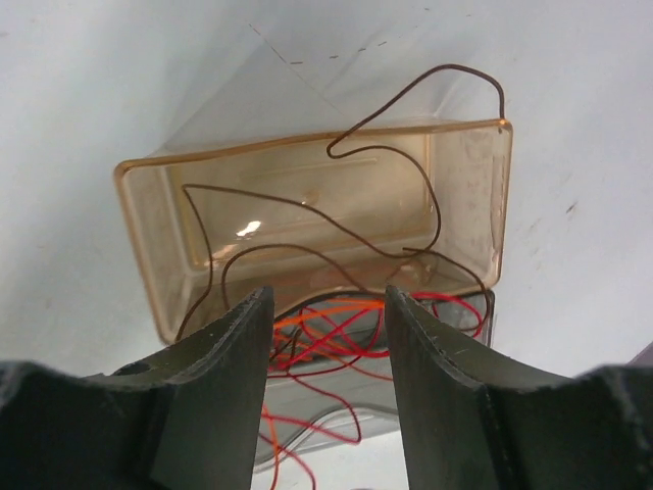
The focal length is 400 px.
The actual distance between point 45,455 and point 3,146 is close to 21 centimeters.
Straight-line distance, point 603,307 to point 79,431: 37 centimeters.
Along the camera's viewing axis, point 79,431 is 4 centimeters out.
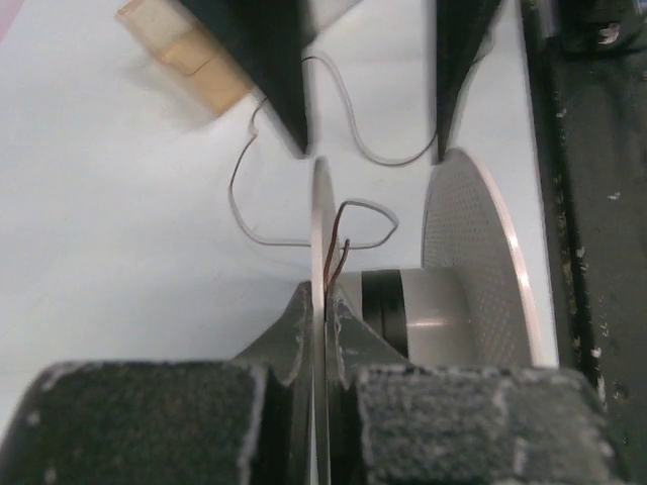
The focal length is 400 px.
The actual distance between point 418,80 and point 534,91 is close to 11 centimeters.
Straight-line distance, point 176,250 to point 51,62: 38 centimeters.
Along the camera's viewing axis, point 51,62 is 53 centimeters out.
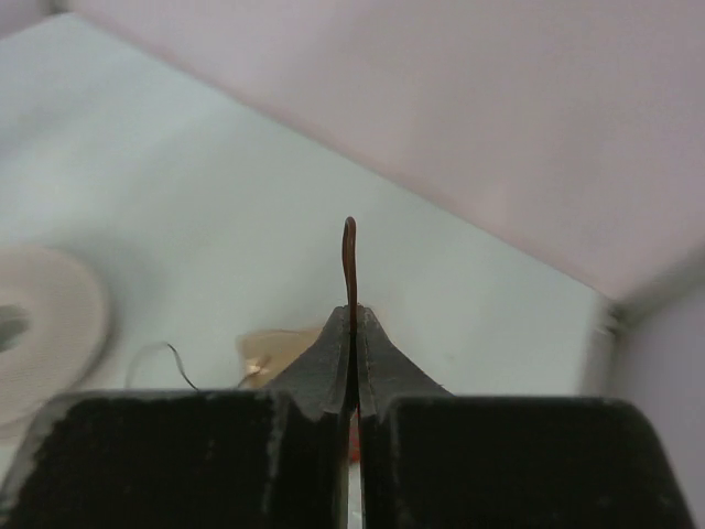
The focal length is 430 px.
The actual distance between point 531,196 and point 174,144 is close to 56 centimeters.
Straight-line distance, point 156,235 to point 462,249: 45 centimeters.
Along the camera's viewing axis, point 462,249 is 67 centimeters out.
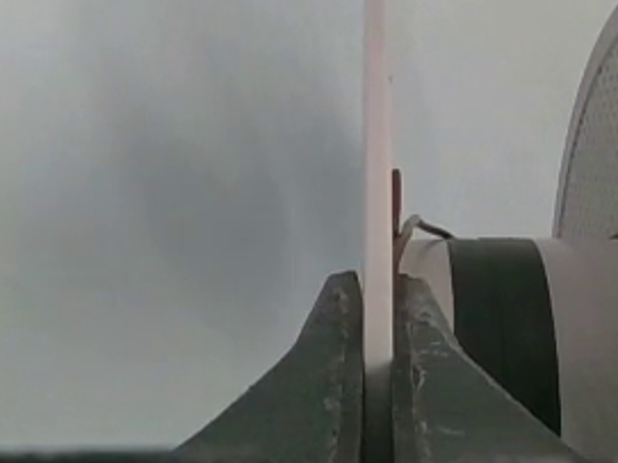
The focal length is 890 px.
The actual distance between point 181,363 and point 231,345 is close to 2 centimeters.
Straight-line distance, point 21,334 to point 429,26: 21 centimeters.
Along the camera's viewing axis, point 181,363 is 36 centimeters out.
